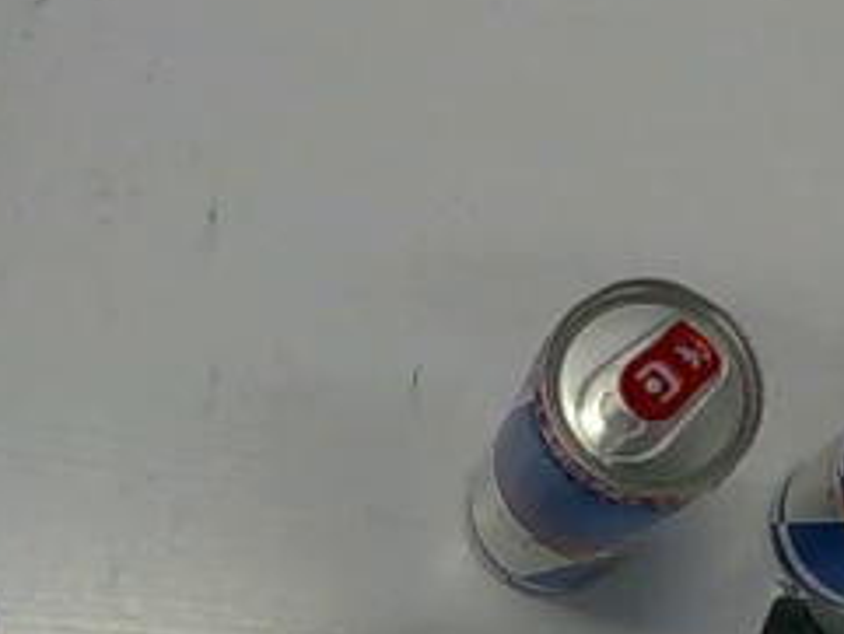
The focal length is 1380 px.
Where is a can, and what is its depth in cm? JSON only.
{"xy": [632, 415], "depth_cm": 30.6}
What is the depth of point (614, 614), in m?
0.43
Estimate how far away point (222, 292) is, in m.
0.45
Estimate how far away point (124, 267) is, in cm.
44.4
